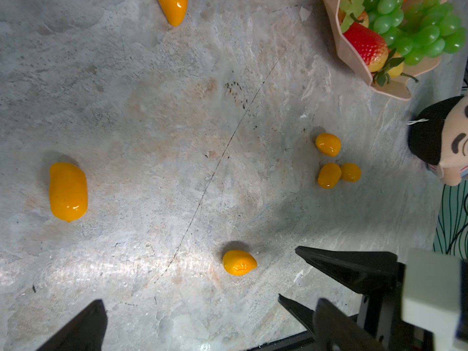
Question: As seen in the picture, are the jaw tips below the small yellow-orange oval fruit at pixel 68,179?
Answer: Yes.

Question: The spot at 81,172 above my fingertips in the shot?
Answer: Yes.

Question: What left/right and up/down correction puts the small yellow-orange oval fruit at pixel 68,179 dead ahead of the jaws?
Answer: Lining up the fingers on the small yellow-orange oval fruit at pixel 68,179 means moving them 100 millimetres to the left and 20 millimetres up.

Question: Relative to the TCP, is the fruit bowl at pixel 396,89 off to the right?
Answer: Yes.

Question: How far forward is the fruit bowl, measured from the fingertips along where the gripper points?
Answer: The fruit bowl lies ahead of the gripper tips, along the gripper axis, by 234 millimetres.

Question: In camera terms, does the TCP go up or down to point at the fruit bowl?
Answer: From the wrist cam's viewpoint, getting the tool on the fruit bowl means going up.

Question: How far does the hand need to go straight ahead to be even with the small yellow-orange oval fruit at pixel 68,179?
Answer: Along the gripper's pointing direction, the small yellow-orange oval fruit at pixel 68,179 lies ahead of the fingertips by 77 millimetres.

